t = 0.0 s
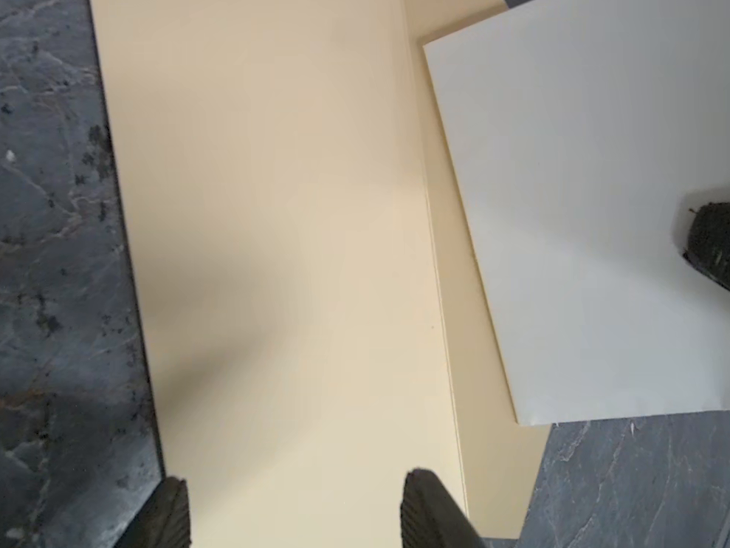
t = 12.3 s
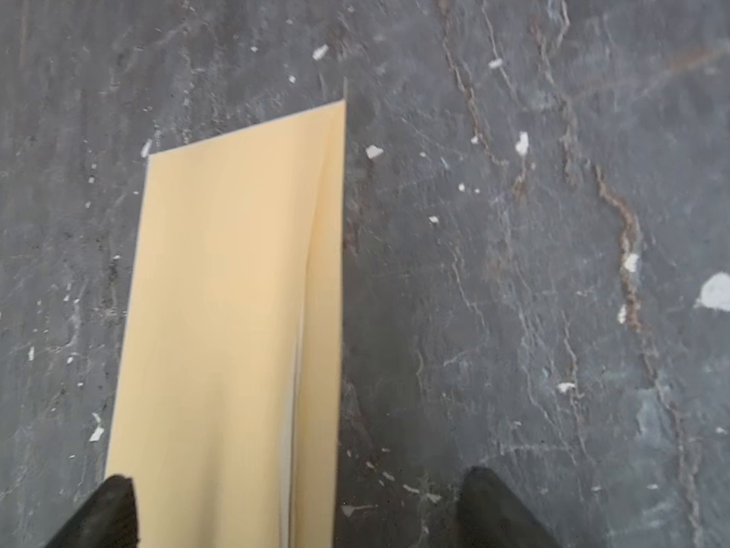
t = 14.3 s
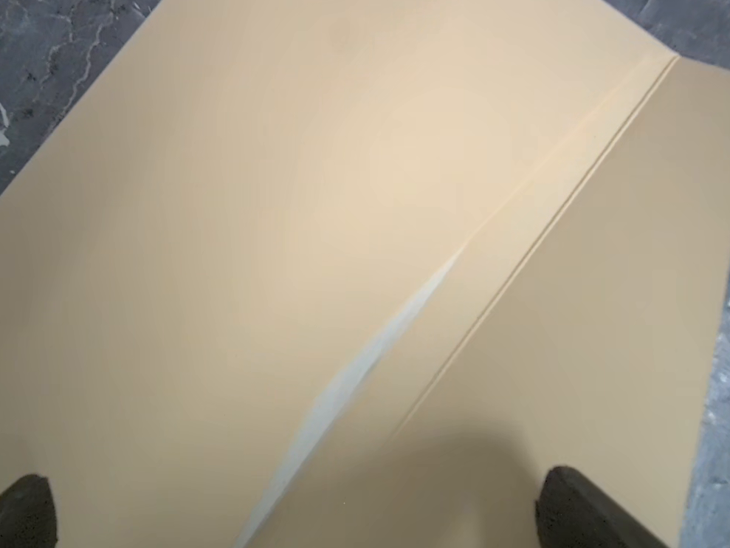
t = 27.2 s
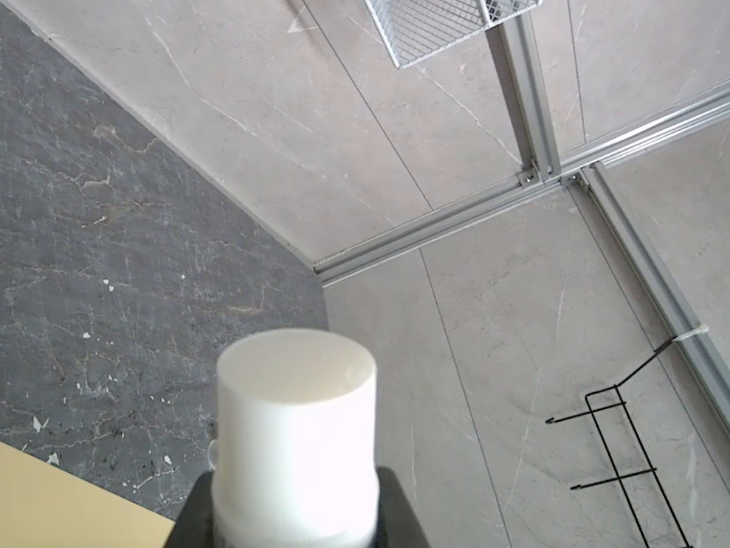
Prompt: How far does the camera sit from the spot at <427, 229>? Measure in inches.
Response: 35.1 in

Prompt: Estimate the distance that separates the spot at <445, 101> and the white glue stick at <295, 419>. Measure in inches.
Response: 26.3 in

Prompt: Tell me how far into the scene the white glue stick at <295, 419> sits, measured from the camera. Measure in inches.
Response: 2.5 in

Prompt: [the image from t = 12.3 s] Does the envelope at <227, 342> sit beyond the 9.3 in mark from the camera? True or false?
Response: false

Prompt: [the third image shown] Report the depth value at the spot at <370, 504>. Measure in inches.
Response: 4.6 in

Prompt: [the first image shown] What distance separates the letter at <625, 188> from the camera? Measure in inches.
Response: 6.5 in

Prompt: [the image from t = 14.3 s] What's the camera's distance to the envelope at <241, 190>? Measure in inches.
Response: 4.7 in

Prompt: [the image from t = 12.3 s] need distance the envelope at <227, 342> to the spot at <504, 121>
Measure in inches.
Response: 4.7 in

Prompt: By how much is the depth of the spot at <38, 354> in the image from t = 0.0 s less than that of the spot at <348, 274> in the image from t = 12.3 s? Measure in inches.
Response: 2.9 in

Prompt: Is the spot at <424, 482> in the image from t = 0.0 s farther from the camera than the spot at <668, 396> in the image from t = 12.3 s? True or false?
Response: false

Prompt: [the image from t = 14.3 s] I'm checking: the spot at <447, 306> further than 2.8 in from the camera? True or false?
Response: true

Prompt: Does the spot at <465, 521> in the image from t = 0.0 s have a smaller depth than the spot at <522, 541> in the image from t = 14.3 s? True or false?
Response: true

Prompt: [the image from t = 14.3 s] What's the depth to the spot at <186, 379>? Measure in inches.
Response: 4.5 in

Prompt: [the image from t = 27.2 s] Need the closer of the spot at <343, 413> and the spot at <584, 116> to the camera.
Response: the spot at <343, 413>

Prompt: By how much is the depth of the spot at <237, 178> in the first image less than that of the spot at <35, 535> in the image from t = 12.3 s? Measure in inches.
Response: 3.7 in

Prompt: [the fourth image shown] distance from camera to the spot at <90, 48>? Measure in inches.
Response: 18.6 in

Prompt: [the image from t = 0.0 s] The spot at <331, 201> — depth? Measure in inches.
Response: 5.8 in

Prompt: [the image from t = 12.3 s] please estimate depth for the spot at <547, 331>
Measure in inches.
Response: 5.3 in

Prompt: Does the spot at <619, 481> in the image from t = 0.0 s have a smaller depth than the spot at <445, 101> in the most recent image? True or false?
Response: true

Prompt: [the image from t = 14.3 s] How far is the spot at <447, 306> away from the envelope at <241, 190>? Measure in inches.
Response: 2.2 in

